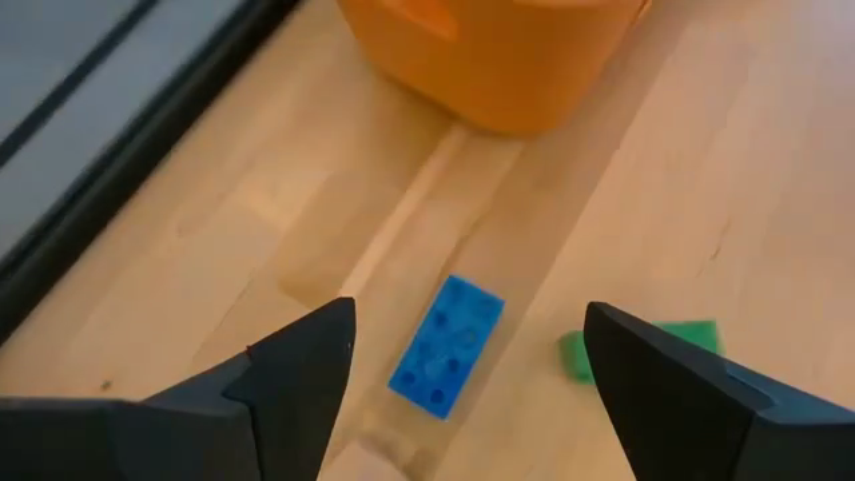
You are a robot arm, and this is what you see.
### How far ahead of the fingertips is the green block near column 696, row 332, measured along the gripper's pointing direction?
About 84 mm.

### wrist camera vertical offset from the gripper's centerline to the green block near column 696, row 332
Approximately 55 mm down.

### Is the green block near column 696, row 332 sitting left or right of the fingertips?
The green block near column 696, row 332? right.

